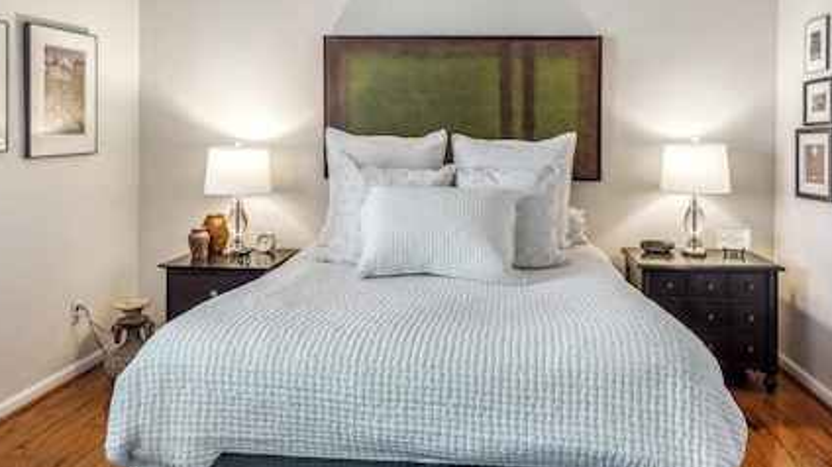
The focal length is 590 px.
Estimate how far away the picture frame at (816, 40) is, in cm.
308.6
